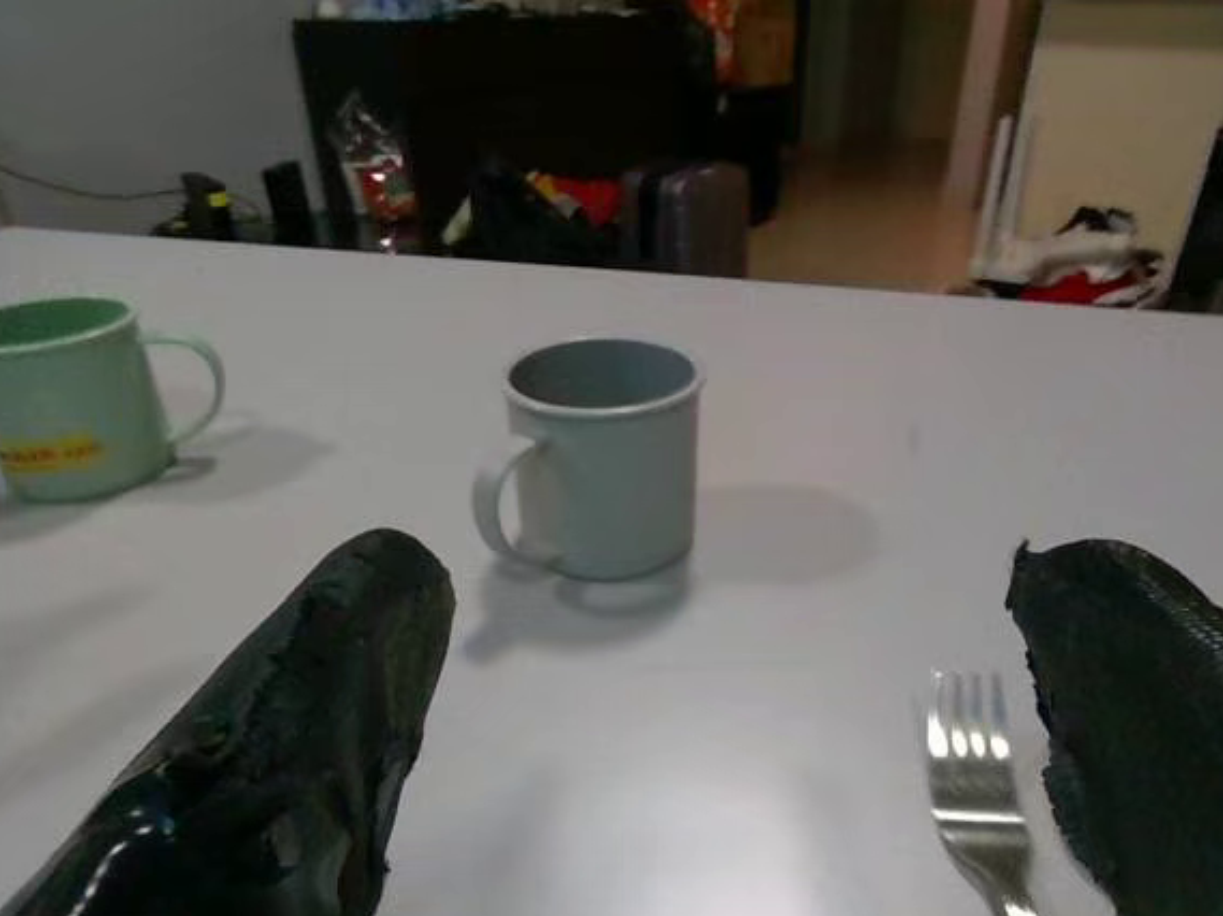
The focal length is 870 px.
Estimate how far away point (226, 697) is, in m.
0.066
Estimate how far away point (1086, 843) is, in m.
0.086
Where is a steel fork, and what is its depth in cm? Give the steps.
Location: (985, 826)
Edge pixels: (954, 862), (1030, 846)
Size in pixels = √((1030 − 954)² + (862 − 846)²) = 78 px
Real size ≈ 2.3 cm
Depth = focal length × real size / size in pixels = 870 × 2.3 / 78 = 25.7 cm
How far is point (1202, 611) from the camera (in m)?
0.075
